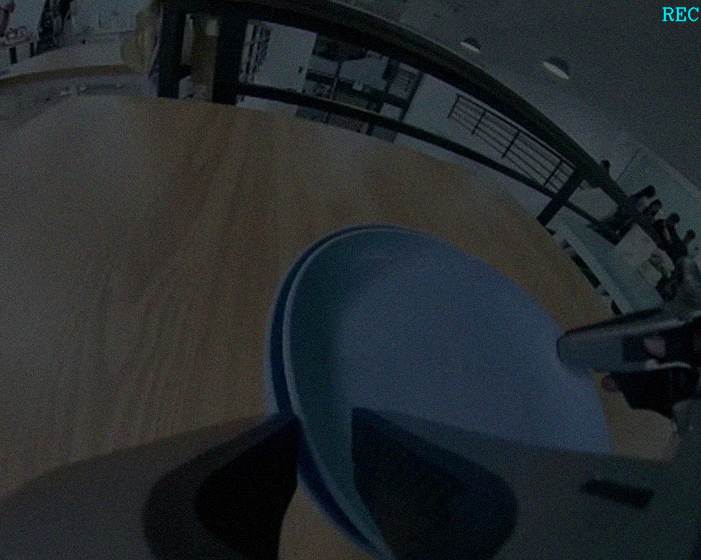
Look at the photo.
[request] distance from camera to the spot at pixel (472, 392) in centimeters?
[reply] 16.9 cm
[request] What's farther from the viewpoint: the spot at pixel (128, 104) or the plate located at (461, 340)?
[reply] the spot at pixel (128, 104)
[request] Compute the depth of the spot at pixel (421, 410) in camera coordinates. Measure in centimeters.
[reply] 15.0 cm
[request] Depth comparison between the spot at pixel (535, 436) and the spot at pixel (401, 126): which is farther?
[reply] the spot at pixel (401, 126)
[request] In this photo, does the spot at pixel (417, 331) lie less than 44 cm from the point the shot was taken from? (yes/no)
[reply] yes
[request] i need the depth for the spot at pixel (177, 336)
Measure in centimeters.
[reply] 14.8 cm
